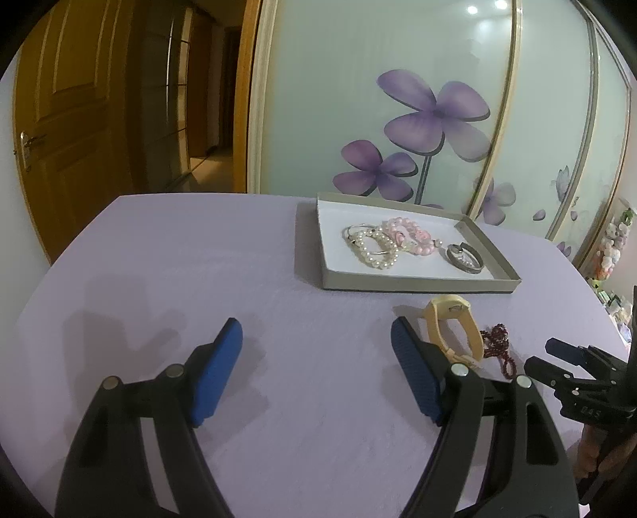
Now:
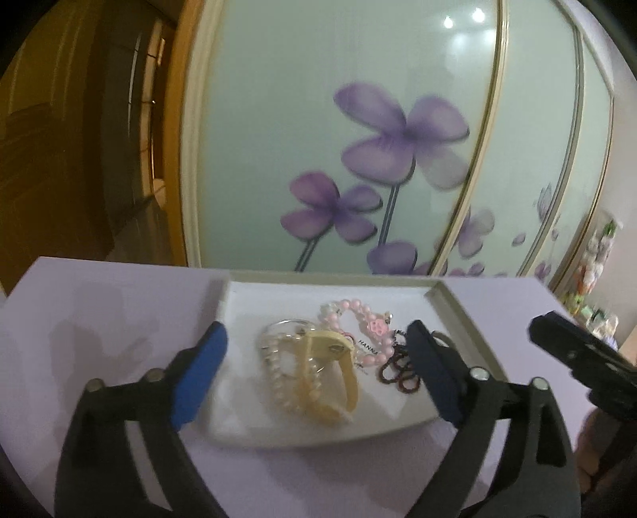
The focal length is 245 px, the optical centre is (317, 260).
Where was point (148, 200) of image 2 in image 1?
[186, 177]
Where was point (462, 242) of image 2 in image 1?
[487, 212]
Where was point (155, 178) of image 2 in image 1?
[193, 156]
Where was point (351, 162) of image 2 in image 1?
[391, 134]
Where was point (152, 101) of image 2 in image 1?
[187, 83]
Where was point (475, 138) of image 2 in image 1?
[495, 118]
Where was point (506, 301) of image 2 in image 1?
[520, 245]
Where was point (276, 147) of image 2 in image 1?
[331, 119]
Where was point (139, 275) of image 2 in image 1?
[236, 199]
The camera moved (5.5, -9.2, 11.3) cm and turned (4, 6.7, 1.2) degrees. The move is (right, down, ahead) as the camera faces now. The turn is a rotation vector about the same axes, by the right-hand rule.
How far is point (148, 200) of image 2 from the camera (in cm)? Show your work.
Match in image 1: (186, 177)
Lens distortion: too large to triangulate
Depth by eye ~ 211.6 cm
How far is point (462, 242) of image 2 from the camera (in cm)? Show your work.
Match in image 1: (487, 212)
Lens distortion: too large to triangulate
Depth by eye ~ 85.5 cm
